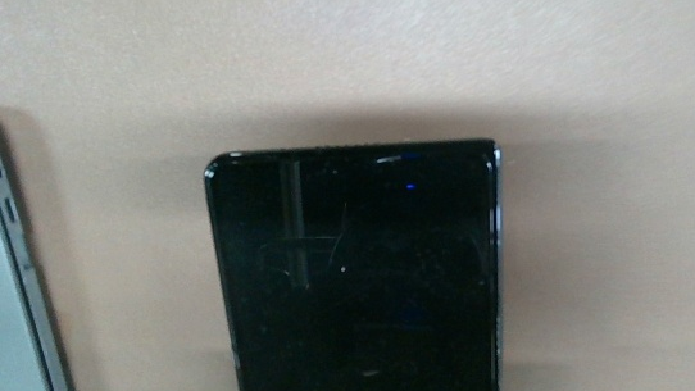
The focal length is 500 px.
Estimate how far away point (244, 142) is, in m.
0.155
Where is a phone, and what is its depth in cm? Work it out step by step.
Pixel: (357, 251)
Endpoints: (232, 344), (499, 342)
Size in the image = √((499 - 232)² + (344 - 342)²) = 267 px
Physical size ≈ 6.9 cm
Depth = focal length · physical size / size in the image = 500 · 6.9 / 267 = 12.9 cm
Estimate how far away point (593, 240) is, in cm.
15.8
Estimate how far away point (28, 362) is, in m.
0.173
